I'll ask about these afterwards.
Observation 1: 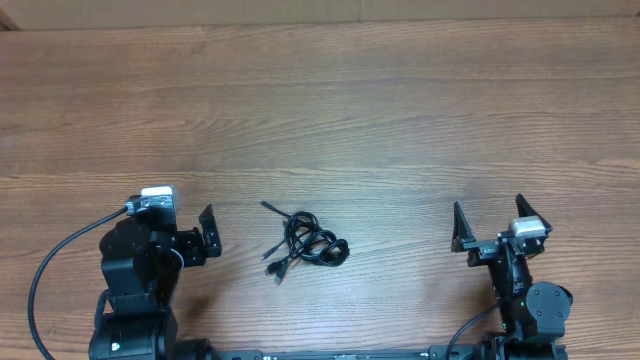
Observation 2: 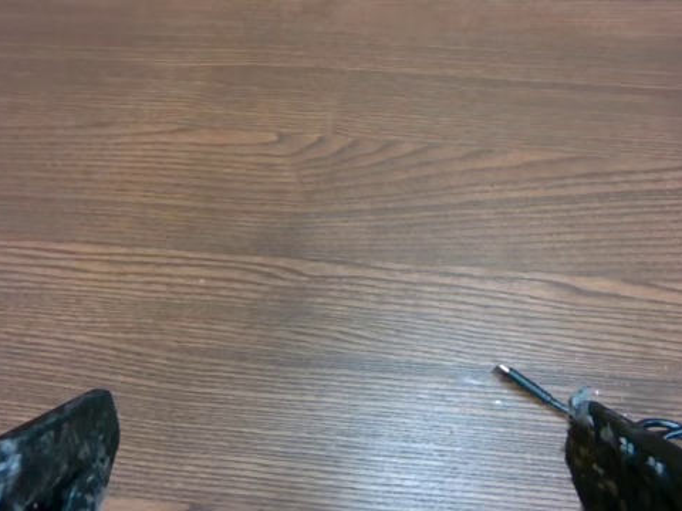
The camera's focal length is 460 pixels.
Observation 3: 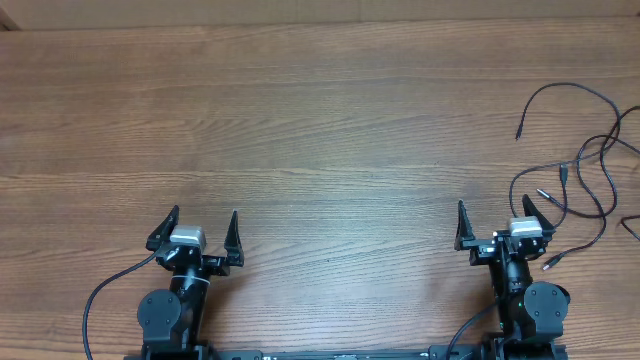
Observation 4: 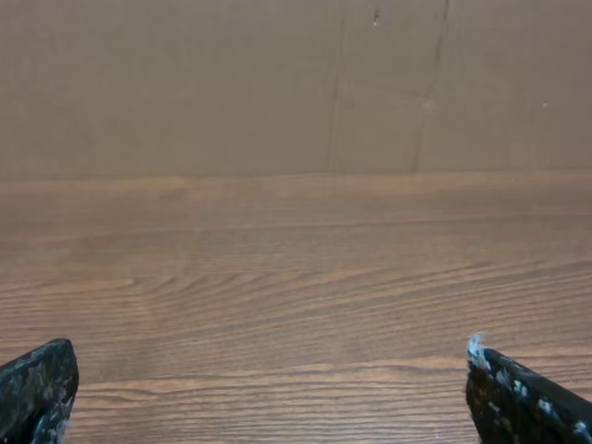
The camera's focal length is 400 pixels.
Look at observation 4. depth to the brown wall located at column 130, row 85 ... 0.54 meters
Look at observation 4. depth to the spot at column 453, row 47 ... 0.58 meters
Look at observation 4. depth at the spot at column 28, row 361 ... 0.08 meters
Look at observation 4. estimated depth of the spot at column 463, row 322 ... 0.36 meters
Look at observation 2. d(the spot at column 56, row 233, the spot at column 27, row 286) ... 0.04 meters
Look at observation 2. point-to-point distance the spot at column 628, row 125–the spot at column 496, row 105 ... 0.12 meters
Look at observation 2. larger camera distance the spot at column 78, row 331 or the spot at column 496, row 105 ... the spot at column 496, row 105
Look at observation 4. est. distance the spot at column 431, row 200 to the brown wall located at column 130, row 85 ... 0.45 meters
